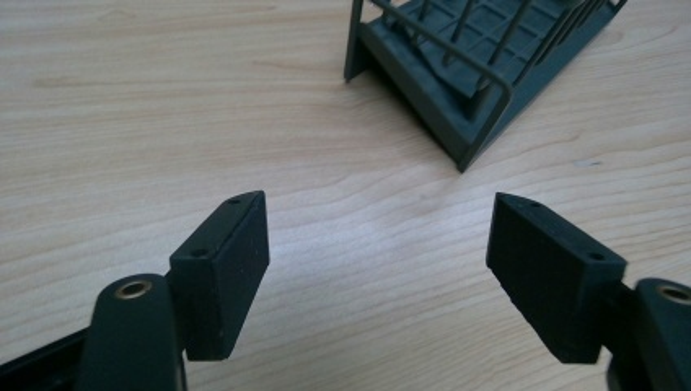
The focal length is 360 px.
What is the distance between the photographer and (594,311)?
6.9 centimetres

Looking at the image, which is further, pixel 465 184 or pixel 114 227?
pixel 465 184

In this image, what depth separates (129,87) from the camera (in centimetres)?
19.8

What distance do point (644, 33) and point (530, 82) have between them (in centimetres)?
17.8

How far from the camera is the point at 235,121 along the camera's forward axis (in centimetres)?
19.6

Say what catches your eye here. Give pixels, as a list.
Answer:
- wire basket (481,74)

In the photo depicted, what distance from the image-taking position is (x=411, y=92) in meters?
0.193

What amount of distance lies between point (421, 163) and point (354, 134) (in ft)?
0.135

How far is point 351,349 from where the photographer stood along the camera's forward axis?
0.145m

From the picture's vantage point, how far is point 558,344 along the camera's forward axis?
7.4 cm

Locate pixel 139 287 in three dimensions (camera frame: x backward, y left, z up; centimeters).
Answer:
(-6.7, 3.9, -1.7)

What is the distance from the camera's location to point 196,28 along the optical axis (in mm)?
231

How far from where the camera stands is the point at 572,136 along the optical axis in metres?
0.226

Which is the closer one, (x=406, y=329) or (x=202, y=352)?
(x=202, y=352)

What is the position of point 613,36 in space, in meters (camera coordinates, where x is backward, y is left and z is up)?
(-0.294, -0.225, 0.134)

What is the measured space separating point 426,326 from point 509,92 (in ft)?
0.355

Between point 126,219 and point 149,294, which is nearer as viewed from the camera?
point 149,294

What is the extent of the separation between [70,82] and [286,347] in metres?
0.186
